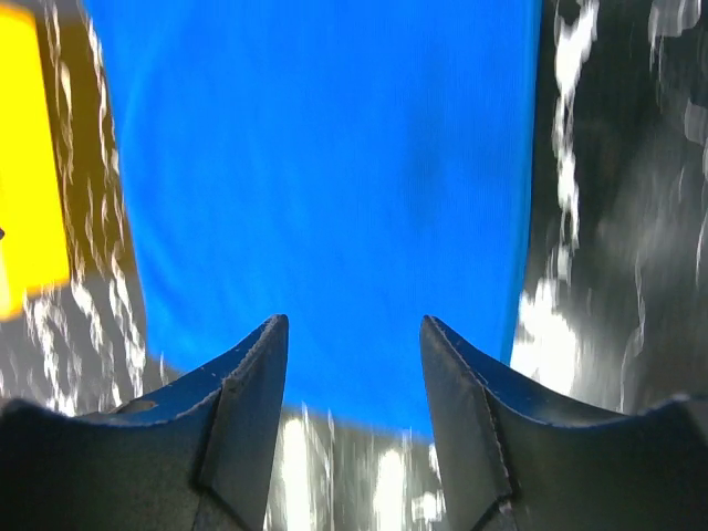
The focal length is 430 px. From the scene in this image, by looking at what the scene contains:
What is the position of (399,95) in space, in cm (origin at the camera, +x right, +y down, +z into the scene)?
(2.2, -9.4, 23.2)

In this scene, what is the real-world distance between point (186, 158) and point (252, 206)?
66mm

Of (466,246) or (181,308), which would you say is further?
(181,308)

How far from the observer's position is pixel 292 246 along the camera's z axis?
286mm

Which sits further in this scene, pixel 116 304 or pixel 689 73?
pixel 116 304

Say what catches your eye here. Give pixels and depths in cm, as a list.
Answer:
- blue towel (321,166): 26.2 cm

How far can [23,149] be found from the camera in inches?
13.75

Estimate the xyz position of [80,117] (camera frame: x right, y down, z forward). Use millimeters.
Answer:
(-226, -124, 347)

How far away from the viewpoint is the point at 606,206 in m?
0.20

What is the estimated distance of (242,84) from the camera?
0.894ft

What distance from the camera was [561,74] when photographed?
0.655 feet

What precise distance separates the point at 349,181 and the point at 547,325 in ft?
0.45

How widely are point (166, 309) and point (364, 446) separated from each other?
0.19 meters

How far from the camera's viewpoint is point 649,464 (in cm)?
3.8

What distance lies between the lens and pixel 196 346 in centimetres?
35.2

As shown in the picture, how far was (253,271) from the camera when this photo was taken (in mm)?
305

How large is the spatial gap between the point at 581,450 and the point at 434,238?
20.1 cm

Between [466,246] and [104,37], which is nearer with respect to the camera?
[466,246]
